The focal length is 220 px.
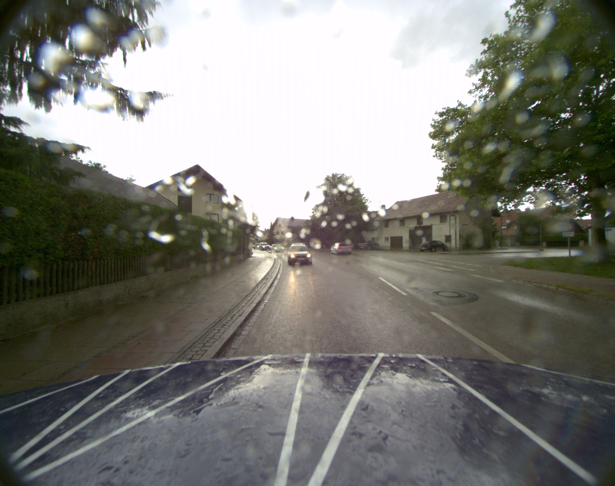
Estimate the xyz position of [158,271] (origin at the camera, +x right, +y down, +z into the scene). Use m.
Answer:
(-4.65, 0.81, 6.69)

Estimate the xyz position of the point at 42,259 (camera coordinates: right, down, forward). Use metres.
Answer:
(-4.47, 0.24, 3.63)

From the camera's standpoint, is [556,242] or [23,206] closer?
[23,206]

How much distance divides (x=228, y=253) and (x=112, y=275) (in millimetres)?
9219

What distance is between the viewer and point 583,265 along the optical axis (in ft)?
33.2

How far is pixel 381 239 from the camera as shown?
38.7 m

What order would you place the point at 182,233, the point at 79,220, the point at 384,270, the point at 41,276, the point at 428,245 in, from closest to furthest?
the point at 41,276, the point at 79,220, the point at 182,233, the point at 384,270, the point at 428,245

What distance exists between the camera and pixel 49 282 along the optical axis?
3788 mm

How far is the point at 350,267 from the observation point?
1386 cm

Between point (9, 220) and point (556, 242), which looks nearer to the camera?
point (9, 220)

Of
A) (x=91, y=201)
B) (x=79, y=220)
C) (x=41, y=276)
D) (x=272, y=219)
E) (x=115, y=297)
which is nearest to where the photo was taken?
(x=41, y=276)

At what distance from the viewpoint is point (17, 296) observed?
3419mm

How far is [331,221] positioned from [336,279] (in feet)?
101

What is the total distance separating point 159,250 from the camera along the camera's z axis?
21.9 feet

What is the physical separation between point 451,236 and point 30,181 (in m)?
34.8

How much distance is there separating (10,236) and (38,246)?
38 cm

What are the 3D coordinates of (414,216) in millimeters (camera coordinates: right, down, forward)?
(16226, -4448, 33085)

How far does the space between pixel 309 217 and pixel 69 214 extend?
3956 cm

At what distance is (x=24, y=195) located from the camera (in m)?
3.46

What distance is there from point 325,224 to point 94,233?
38.3 metres

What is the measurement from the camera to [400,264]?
1421cm

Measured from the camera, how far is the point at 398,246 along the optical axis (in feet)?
117

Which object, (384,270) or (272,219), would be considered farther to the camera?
(272,219)
